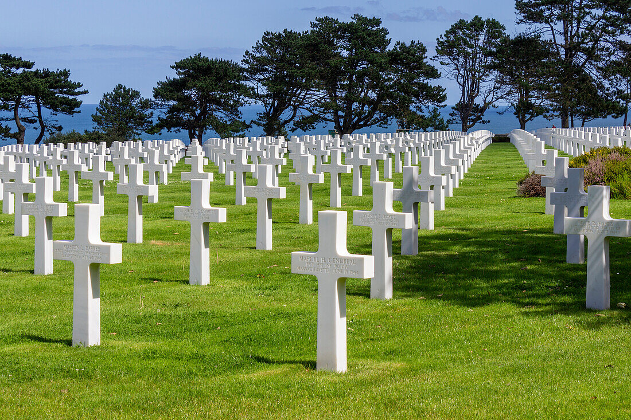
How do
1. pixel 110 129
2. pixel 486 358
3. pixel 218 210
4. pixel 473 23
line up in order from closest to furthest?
pixel 486 358 → pixel 218 210 → pixel 110 129 → pixel 473 23

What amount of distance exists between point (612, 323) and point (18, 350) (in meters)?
5.15

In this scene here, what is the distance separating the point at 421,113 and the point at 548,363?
205 feet

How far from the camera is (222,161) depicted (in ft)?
83.1

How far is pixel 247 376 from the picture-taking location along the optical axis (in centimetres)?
555

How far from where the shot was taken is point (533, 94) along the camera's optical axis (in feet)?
226

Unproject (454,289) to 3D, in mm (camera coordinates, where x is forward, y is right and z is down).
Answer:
(8336, 1530, 881)

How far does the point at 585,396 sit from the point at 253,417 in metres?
2.14

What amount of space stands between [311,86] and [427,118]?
12927 mm

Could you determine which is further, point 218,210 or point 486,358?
point 218,210

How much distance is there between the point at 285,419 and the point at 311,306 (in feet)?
10.0

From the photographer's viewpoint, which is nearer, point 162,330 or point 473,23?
point 162,330

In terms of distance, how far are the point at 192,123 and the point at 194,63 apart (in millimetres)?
4340

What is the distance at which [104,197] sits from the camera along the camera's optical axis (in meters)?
19.0

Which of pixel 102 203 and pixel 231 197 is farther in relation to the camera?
pixel 231 197

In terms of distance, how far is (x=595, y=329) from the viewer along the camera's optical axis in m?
6.61

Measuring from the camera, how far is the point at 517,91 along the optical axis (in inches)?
2773

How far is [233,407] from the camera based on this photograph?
485 centimetres

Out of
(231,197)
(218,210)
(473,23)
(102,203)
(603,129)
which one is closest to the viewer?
(218,210)

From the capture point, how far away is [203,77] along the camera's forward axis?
5400 centimetres

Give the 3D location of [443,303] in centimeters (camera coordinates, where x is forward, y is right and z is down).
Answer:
(774, 131, 96)

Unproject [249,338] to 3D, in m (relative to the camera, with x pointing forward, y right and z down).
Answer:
(6.57, -0.57, 1.12)

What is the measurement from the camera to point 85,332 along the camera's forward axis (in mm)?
6336
